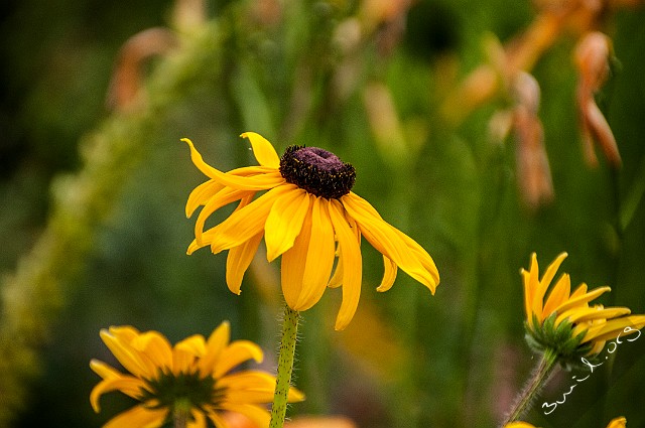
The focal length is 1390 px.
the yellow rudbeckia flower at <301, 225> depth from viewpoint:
334 mm
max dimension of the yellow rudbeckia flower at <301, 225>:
71 mm
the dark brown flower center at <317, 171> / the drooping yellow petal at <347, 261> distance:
31 mm
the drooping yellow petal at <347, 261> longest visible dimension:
29 mm
